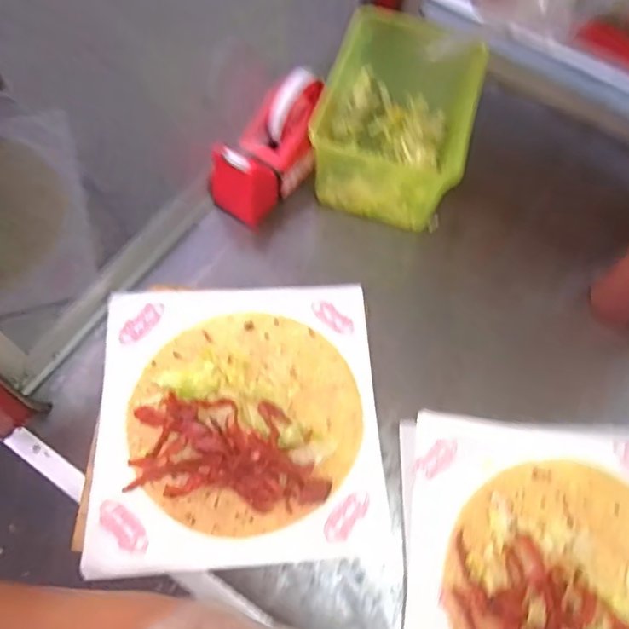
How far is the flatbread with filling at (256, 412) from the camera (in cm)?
49.5
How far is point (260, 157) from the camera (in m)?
0.539
